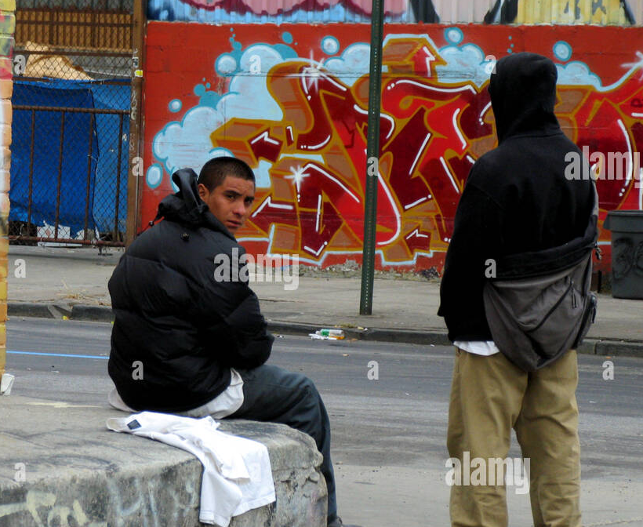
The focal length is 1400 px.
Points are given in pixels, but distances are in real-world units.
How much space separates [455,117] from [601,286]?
2.83 m

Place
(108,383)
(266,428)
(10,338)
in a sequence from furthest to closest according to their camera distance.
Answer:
(10,338) > (108,383) > (266,428)

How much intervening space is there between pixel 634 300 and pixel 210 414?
11598mm

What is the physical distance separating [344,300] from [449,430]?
10.2 metres

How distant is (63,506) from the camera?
4.54 m

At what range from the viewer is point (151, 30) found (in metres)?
18.7

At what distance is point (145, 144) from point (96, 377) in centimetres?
909

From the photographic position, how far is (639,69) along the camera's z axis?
17342mm

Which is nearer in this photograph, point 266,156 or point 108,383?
point 108,383

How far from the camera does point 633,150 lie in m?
17.4

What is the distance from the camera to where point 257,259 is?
18507 millimetres

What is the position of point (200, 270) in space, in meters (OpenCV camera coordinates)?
(-0.47, 0.03, 5.46)

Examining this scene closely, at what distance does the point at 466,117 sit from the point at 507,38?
1088 millimetres

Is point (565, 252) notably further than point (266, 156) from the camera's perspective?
No

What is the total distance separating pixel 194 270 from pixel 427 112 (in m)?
12.8

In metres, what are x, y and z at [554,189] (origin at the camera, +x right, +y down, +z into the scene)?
(0.87, -0.28, 5.27)

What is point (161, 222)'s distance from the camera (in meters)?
5.75

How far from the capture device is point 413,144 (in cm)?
1802

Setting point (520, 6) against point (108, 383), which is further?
point (520, 6)

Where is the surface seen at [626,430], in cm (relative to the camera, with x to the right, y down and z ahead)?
(193, 106, 892)

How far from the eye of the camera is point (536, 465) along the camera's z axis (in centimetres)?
539

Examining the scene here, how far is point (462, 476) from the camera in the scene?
17.4 feet

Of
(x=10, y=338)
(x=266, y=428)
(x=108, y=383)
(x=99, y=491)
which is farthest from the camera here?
(x=10, y=338)
